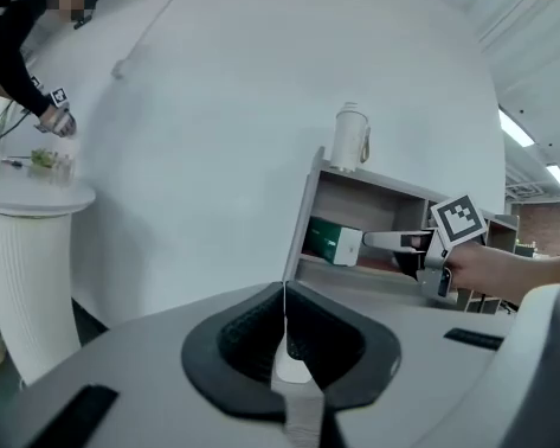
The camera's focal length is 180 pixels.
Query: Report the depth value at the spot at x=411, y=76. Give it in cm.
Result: 47.3 cm
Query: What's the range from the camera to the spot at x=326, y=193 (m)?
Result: 0.536 m
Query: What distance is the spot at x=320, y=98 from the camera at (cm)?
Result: 50.7 cm
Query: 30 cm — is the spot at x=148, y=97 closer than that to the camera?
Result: No
